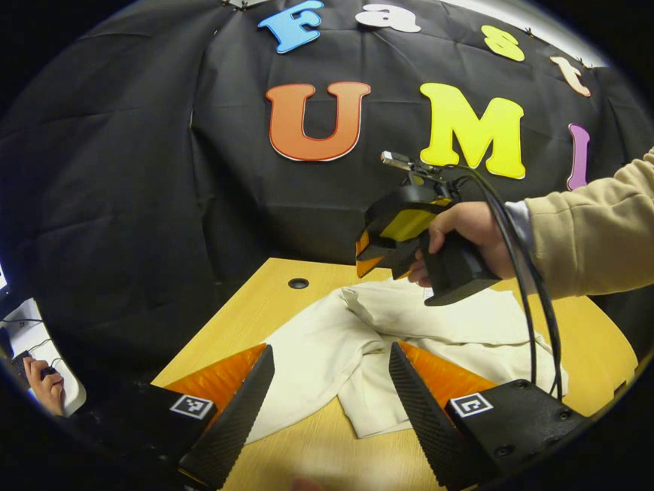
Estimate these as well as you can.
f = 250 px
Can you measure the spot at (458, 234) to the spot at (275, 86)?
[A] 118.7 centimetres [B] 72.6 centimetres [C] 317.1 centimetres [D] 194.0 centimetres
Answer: [B] 72.6 centimetres
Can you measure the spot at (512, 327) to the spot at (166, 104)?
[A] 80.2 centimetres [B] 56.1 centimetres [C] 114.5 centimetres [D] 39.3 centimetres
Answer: [C] 114.5 centimetres
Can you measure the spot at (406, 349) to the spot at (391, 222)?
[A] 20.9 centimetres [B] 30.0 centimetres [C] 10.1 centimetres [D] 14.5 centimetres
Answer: [D] 14.5 centimetres
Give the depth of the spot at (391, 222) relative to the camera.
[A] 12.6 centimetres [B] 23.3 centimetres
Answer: [B] 23.3 centimetres
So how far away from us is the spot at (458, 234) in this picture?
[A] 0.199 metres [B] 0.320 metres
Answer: [A] 0.199 metres
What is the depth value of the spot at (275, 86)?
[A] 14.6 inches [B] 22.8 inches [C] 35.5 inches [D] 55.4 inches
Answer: [B] 22.8 inches
